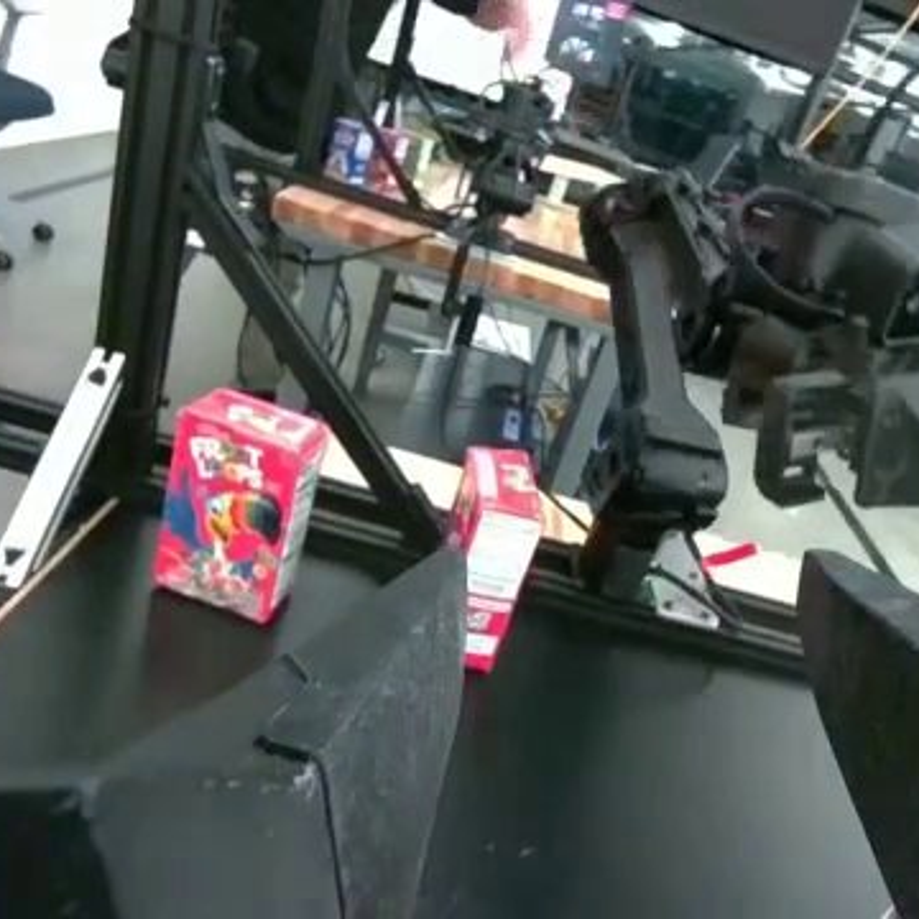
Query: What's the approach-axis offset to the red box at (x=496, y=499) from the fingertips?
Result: 0.351 metres.
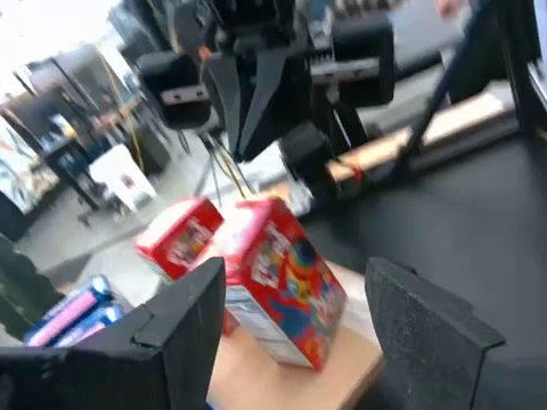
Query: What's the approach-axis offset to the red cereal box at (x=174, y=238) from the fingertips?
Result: 0.194 metres.
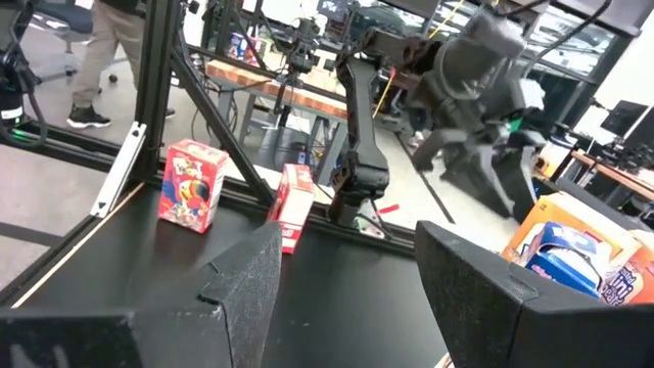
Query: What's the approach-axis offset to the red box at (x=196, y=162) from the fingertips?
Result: 0.341 metres.
